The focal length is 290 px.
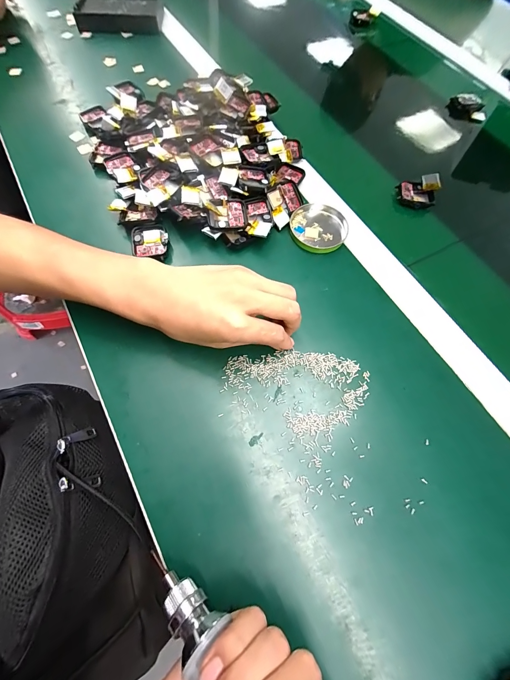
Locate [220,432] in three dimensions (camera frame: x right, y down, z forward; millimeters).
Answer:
(-29, 79, 248)

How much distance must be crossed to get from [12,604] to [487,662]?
14.05 inches

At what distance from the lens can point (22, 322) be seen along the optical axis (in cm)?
91.3

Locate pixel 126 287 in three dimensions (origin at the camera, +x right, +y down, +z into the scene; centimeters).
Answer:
(-10.3, -4.2, 23.1)

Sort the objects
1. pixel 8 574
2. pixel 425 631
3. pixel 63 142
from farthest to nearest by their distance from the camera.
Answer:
1. pixel 63 142
2. pixel 8 574
3. pixel 425 631

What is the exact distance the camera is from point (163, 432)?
24.5 centimetres

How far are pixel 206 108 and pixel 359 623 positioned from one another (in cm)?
53.9

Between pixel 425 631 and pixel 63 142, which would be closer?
pixel 425 631

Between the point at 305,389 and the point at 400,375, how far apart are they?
0.092 m

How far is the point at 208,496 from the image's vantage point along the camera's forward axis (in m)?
0.229

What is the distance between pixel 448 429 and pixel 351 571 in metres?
0.140

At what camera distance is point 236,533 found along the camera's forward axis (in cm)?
21.9

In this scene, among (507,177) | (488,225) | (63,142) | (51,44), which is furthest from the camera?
(488,225)

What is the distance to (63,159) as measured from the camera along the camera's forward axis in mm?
376

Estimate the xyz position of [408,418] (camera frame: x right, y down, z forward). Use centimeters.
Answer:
(13.7, 7.0, 25.8)

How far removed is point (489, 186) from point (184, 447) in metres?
0.810

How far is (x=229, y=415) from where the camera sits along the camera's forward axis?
0.831 feet

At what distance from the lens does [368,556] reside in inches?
8.50

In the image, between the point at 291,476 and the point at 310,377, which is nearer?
the point at 291,476

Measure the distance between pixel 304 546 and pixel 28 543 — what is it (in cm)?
24.1

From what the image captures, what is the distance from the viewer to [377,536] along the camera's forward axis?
221 millimetres

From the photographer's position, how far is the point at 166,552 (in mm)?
211

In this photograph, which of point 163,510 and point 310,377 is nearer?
point 163,510
